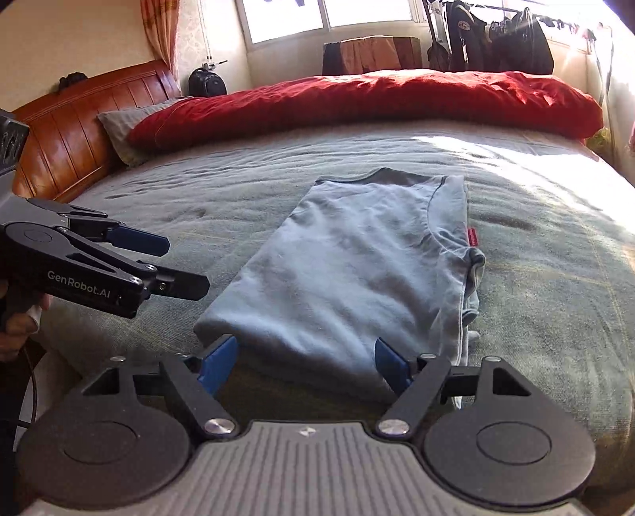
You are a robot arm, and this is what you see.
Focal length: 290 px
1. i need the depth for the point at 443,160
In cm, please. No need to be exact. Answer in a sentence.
Measured from the camera, the point at 443,160 is 40 cm away.
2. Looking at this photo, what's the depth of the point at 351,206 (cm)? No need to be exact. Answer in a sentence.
The camera sees the point at 351,206 at a depth of 30 cm.
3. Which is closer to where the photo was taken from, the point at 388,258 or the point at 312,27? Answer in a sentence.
Comparing how far the point at 388,258 and the point at 312,27 are from the camera, the nearer is the point at 388,258.
